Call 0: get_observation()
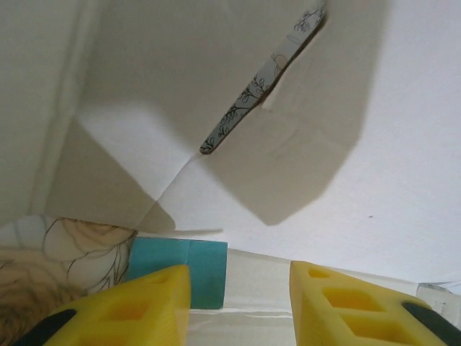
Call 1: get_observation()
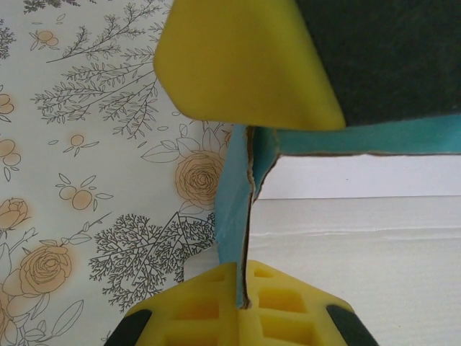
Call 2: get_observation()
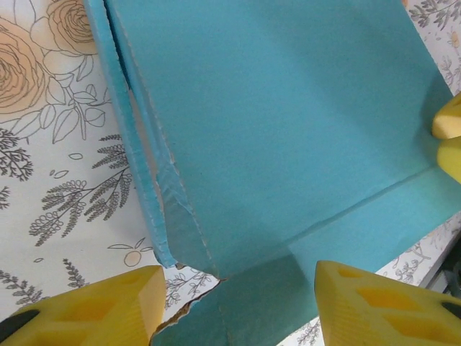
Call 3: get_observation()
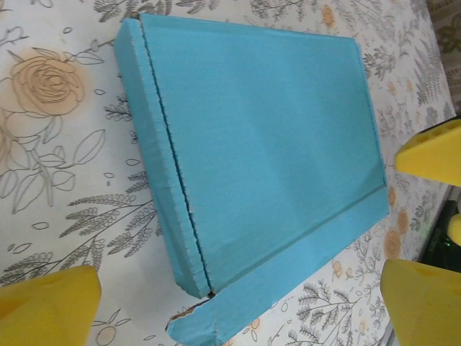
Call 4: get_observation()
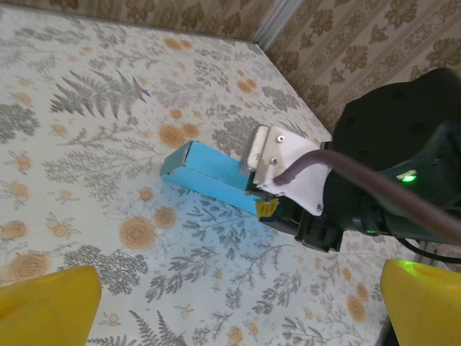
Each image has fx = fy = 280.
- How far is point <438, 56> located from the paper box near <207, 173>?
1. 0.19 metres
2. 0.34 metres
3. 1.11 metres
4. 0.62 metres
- 4
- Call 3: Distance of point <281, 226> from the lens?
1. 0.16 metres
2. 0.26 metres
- 1
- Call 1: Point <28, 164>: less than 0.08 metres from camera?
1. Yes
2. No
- 2
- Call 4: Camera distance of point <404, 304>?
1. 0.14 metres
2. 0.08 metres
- 2
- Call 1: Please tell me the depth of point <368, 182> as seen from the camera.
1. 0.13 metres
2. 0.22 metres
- 2
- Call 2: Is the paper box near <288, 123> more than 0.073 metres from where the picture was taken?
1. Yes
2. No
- 1
